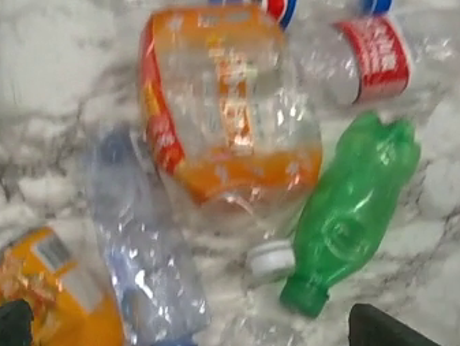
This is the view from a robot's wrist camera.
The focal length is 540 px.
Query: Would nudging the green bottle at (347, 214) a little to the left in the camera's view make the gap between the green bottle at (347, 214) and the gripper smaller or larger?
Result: smaller
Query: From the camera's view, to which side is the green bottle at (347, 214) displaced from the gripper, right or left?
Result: right
